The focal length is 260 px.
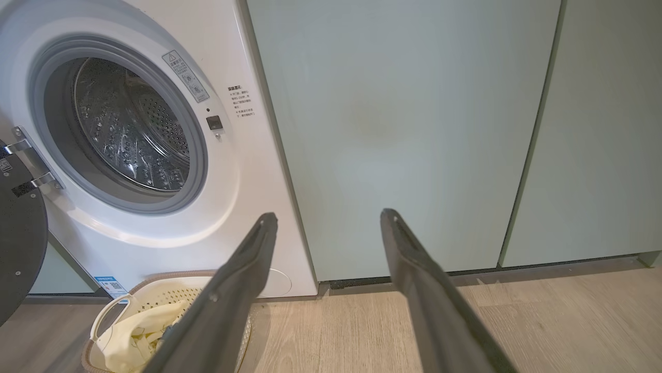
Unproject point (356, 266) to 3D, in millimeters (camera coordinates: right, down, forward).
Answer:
(62, 180, 572)

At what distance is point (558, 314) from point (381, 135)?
0.574 m

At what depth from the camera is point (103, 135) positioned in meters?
0.517

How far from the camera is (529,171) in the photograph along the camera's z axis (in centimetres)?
44.4

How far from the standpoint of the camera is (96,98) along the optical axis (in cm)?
47.6

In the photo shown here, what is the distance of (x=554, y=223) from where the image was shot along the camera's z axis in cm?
50.2

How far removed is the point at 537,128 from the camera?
40.4 cm

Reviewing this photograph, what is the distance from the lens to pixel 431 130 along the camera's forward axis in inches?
16.03

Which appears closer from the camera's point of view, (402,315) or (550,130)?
(550,130)

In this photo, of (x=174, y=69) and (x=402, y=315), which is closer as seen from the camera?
(x=174, y=69)

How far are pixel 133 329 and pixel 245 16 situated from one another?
58.5 centimetres

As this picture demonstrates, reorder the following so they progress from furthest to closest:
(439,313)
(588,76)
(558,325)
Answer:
(558,325), (588,76), (439,313)

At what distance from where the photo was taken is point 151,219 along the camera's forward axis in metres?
0.547

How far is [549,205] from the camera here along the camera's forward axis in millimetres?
480

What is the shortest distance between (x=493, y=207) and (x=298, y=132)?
399mm

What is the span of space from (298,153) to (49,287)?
0.866 meters

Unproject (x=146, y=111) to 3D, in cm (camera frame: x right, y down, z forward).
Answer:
(-36.1, -14.8, 49.0)

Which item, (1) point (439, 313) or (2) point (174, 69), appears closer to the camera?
(1) point (439, 313)

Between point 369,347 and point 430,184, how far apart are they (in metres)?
0.372

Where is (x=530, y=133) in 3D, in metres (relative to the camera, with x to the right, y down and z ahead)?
(0.336, -0.088, 0.408)

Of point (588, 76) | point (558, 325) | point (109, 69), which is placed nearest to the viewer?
point (588, 76)

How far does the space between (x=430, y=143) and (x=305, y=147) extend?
8.15 inches

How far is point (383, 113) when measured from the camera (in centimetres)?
39.4
